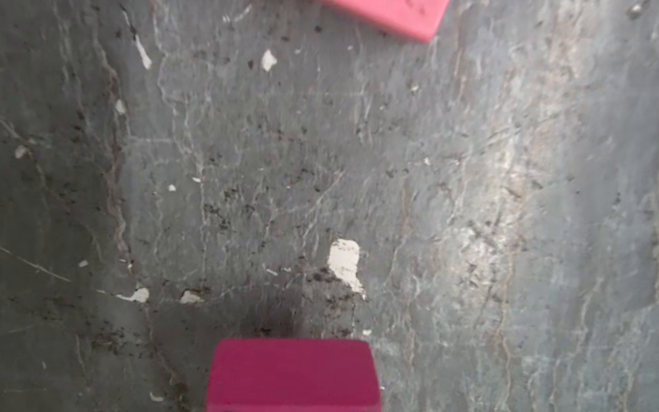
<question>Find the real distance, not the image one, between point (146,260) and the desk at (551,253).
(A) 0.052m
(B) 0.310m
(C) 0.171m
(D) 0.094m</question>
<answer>D</answer>
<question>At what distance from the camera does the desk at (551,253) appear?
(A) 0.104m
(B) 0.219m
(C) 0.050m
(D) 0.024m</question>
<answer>A</answer>
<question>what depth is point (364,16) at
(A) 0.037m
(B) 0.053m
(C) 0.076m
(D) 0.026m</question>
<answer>C</answer>
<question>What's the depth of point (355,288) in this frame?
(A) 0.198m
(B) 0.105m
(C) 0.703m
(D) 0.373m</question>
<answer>B</answer>
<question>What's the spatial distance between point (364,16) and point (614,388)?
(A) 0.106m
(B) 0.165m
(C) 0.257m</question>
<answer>A</answer>
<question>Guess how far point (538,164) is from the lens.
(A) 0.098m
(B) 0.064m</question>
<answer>A</answer>
